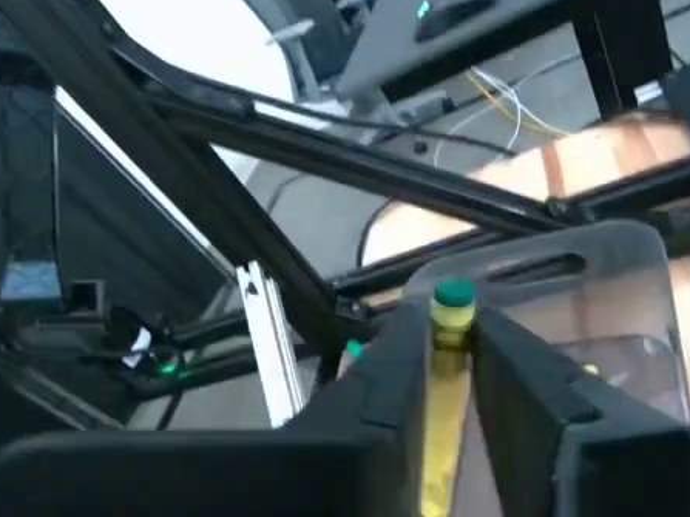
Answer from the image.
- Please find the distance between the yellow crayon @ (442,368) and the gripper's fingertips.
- ~1.1 cm
